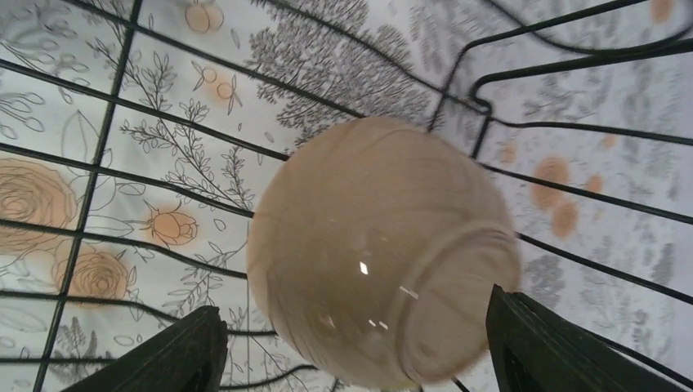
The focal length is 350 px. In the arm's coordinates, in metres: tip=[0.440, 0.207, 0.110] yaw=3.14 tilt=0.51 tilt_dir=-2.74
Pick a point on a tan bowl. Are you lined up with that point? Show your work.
Tan bowl: at (355, 327)
Going straight down, the gripper lands at: (334, 298)
Error right in the picture ≈ 0.005 m
Error up in the picture ≈ -0.009 m
Picture right, in the arm's axes = (cos(yaw), sin(yaw)) = (cos(3.14), sin(3.14)) = (-1.000, 0.002)
Picture up, in the arm's axes = (-sin(yaw), cos(yaw)) = (-0.002, -1.000)
Move = error right × picture right + error up × picture up = 0.005 × (-1.000, 0.002) + (-0.009) × (-0.002, -1.000) = (-0.005, 0.009) m
New position = tip + move = (0.440, 0.207) + (-0.005, 0.009) = (0.435, 0.216) m
Length of the move = √((-0.005)² + 0.009²) = 0.010 m
Lined up (within 0.02 m)? 0.010 < 0.02, so yes
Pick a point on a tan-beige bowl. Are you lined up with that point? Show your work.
Tan-beige bowl: at (384, 252)
Going straight down, the gripper lands at: (334, 298)
Error right in the picture ≈ 0.014 m
Error up in the picture ≈ 0.014 m
Picture right, in the arm's axes = (cos(yaw), sin(yaw)) = (cos(3.14), sin(3.14)) = (-1.000, 0.002)
Picture up, in the arm's axes = (-sin(yaw), cos(yaw)) = (-0.002, -1.000)
Move = error right × picture right + error up × picture up = 0.014 × (-1.000, 0.002) + 0.014 × (-0.002, -1.000) = (-0.014, -0.014) m
New position = tip + move = (0.440, 0.207) + (-0.014, -0.014) = (0.426, 0.193) m
Length of the move = √((-0.014)² + (-0.014)²) = 0.01980 m
Lined up (within 0.02 m)? 0.01980 < 0.02, so yes
